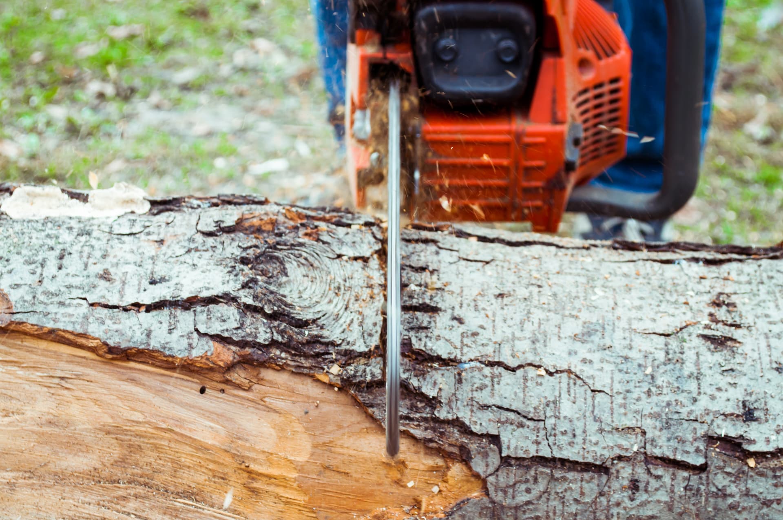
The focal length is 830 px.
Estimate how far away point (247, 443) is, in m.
0.41
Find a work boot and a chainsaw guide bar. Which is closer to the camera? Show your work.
Work boot: at (622, 229), depth ≈ 77.6 cm
Chainsaw guide bar: at (392, 276), depth ≈ 41.3 cm
Depths: 41.3 < 77.6
Answer: chainsaw guide bar
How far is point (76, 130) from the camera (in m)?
0.85
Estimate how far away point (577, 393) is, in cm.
40.5
